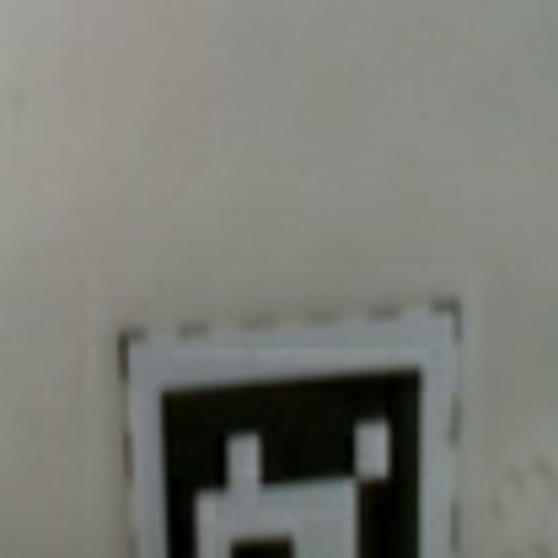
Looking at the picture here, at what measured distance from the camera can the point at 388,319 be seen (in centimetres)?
6.5

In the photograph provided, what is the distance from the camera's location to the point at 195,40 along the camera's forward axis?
2.41 inches

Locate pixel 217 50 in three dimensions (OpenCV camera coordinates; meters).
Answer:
(-0.004, -0.009, 0.062)

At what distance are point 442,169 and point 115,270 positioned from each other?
25 mm

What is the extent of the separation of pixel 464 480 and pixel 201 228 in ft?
0.077

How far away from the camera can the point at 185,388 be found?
0.065 meters

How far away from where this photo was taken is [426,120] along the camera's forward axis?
0.064 meters

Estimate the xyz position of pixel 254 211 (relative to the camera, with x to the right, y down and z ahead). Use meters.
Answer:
(-0.002, -0.003, 0.063)

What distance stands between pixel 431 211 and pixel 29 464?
0.033m

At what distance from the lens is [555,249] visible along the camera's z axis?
0.066 metres

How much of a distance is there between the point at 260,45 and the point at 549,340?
1.01 inches

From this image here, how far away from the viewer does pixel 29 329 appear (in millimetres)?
63

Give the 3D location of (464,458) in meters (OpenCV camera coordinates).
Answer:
(0.014, 0.008, 0.067)

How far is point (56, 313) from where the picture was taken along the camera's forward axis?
2.48 inches

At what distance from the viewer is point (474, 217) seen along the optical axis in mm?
65

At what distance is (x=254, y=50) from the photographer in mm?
62
